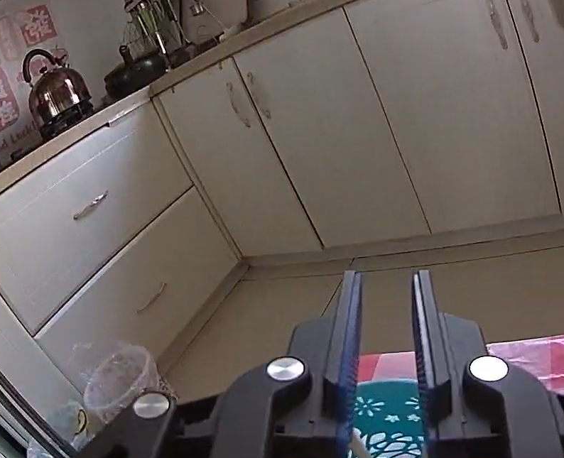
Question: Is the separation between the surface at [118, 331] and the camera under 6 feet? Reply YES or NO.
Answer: YES

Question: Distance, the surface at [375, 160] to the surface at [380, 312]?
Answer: 1.4 feet

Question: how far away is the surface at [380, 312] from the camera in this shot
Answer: 3.8 feet

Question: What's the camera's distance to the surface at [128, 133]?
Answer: 4.4 feet

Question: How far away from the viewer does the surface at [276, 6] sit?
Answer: 5.1 feet

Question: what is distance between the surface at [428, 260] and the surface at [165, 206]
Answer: 2.8 feet

